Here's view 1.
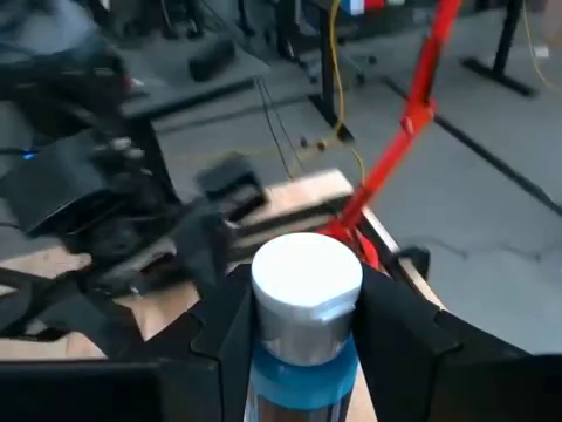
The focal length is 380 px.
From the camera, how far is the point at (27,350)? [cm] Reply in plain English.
From where the picture was taken, the point at (27,350) is about 59.9 centimeters away.

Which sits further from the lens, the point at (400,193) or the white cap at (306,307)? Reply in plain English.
Between the white cap at (306,307) and the point at (400,193), the more distant from the lens is the point at (400,193).

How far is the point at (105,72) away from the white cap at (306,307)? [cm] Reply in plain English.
Measured point to point, the point at (105,72) and the white cap at (306,307) are 21.2 centimeters apart.

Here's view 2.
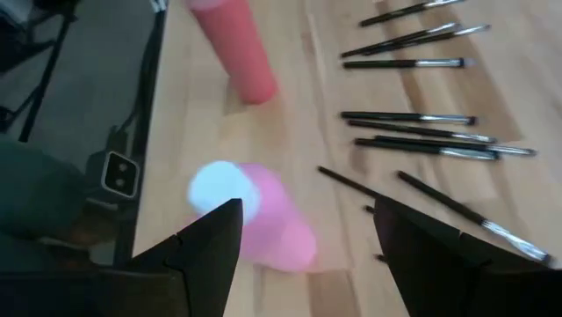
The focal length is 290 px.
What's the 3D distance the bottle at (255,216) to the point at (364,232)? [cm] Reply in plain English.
distance from the bottle at (255,216) to the point at (364,232) is roughly 15.2 centimeters

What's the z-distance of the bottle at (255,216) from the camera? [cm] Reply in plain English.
The estimated depth of the bottle at (255,216) from the camera is 14.2 centimeters.

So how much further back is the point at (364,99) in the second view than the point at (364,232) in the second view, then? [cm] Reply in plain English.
Depth-wise, the point at (364,99) in the second view exceeds the point at (364,232) in the second view by 5.9 centimeters.

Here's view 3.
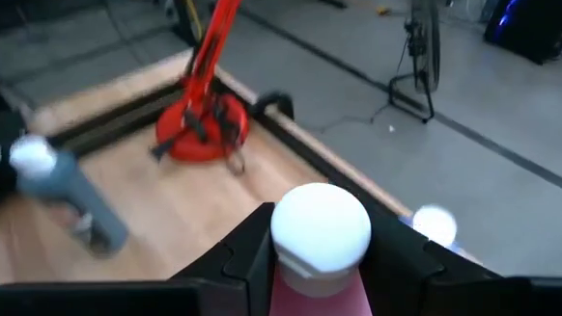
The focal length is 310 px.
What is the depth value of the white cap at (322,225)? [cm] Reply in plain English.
Relative to the camera, the white cap at (322,225) sits at a depth of 8.3 centimeters.

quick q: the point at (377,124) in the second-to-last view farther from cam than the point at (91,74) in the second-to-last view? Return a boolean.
false

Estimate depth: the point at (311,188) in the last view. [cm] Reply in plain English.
The point at (311,188) in the last view is at a depth of 9.1 centimeters.

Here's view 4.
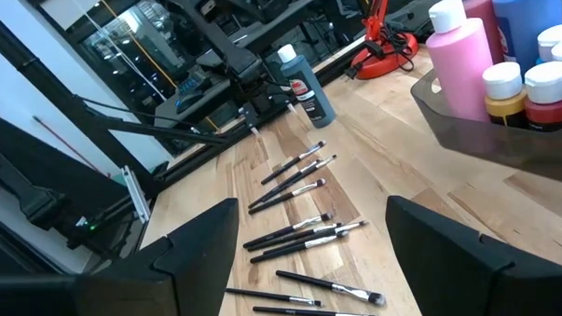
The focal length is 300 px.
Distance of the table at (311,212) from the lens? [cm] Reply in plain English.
Measured from the camera, the table at (311,212) is 41.4 centimeters away.

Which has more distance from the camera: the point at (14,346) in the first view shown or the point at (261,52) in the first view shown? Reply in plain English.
Depth comparison of the point at (261,52) in the first view shown and the point at (14,346) in the first view shown: the farther is the point at (261,52) in the first view shown.

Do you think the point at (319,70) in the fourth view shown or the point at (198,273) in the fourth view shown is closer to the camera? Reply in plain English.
Of the two, the point at (319,70) in the fourth view shown and the point at (198,273) in the fourth view shown, the one nearest the camera is the point at (198,273) in the fourth view shown.

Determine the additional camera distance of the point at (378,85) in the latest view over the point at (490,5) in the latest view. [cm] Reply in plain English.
Seen from the camera, the point at (378,85) in the latest view lies further off than the point at (490,5) in the latest view by about 30.7 centimeters.

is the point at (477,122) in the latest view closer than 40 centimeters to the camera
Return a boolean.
true

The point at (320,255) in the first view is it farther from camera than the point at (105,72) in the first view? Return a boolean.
false

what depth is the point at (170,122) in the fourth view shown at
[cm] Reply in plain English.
Seen from the camera, the point at (170,122) in the fourth view shown lies at a depth of 115.3 centimeters.

